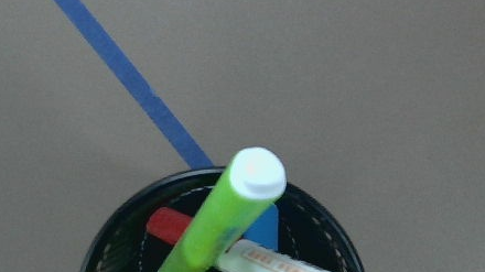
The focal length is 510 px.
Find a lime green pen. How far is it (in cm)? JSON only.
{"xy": [251, 182], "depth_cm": 13.4}
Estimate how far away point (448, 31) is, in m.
0.247
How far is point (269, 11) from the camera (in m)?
0.248
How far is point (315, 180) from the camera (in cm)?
24.8
